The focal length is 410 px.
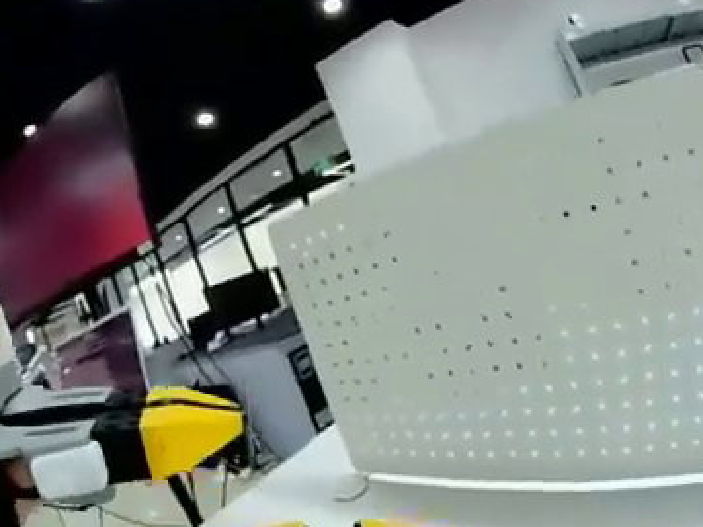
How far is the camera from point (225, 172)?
4.785 metres

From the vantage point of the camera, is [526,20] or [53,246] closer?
[53,246]

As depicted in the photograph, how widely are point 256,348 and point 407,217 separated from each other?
2.102 meters

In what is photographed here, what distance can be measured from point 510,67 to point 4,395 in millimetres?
2952

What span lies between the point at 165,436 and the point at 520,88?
2868 millimetres

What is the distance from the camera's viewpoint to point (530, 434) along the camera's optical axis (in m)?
0.371

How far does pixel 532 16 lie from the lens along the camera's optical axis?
2.236m

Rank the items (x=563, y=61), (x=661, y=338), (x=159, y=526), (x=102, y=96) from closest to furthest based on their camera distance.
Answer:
(x=661, y=338), (x=102, y=96), (x=159, y=526), (x=563, y=61)

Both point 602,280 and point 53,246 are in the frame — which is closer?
point 602,280

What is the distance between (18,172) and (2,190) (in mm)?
65

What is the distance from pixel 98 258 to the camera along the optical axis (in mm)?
603

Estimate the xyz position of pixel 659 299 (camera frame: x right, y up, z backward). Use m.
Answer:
(0.261, -0.018, -0.279)

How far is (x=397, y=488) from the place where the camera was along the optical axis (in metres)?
0.474

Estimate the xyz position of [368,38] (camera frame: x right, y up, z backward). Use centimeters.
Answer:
(13.6, 164.9, -267.7)

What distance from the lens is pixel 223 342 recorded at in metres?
2.797

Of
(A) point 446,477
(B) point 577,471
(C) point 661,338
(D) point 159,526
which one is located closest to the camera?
(C) point 661,338

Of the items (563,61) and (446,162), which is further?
(563,61)

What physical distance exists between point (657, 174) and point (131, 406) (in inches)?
15.53

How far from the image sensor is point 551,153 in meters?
0.314

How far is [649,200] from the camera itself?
272 millimetres

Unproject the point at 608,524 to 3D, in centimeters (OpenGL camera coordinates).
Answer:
(24.8, -22.9, -27.3)

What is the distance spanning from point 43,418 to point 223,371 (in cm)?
251.5

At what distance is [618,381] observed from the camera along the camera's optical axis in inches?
12.23
